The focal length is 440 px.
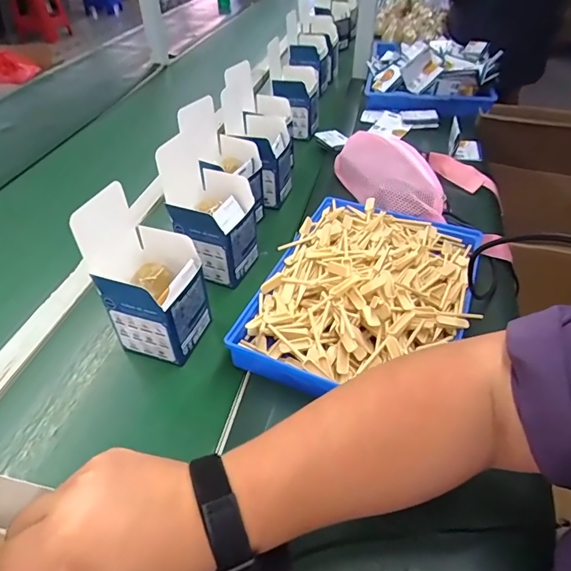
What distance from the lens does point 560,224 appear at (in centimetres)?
107.1

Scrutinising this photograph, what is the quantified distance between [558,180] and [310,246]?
0.839 m

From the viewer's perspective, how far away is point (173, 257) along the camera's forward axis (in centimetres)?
50.2

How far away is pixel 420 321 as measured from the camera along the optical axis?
0.477 metres

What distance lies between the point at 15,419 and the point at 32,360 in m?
0.080

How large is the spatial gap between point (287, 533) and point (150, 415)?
0.768 feet

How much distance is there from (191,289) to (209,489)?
0.255m

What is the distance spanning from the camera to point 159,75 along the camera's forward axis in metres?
1.300

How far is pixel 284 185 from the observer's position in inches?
29.58

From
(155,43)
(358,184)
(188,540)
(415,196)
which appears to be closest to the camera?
(188,540)

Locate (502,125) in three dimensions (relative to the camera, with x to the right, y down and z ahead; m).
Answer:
(0.461, -0.339, 0.922)

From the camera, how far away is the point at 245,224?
57.4 cm

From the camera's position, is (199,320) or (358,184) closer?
(199,320)

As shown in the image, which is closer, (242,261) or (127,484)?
(127,484)

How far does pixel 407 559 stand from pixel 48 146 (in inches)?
39.13

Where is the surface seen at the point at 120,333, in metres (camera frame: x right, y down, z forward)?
(-0.189, 0.055, 0.497)

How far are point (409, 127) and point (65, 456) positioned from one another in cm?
89.2

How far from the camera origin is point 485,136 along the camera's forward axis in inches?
38.24

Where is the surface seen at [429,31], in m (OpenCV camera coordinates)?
(0.472, -0.833, 1.425)

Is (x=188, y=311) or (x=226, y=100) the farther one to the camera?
(x=226, y=100)

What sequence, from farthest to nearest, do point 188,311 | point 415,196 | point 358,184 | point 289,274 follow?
point 358,184
point 415,196
point 289,274
point 188,311

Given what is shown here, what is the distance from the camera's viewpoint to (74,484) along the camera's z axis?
0.244 metres

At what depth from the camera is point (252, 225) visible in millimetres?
593
